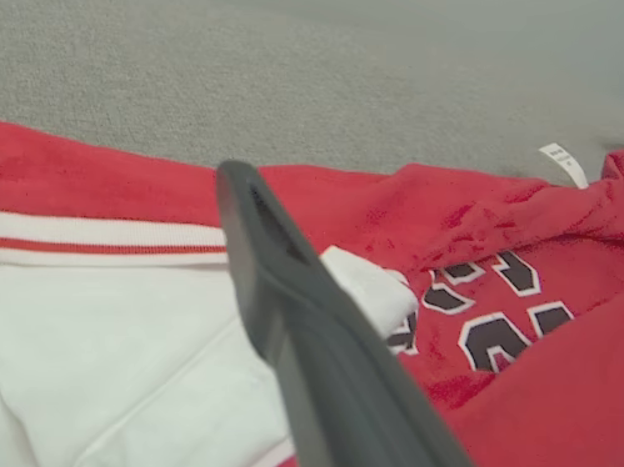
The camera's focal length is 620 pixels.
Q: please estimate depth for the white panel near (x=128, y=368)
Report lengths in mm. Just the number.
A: 183
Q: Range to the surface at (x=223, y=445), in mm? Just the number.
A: 180
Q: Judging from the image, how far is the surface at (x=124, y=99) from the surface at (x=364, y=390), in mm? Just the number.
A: 252
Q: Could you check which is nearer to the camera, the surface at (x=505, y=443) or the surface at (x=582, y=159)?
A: surface at (x=505, y=443)
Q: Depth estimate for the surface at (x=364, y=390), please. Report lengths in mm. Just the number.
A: 74
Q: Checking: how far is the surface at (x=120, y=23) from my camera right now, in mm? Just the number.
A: 347
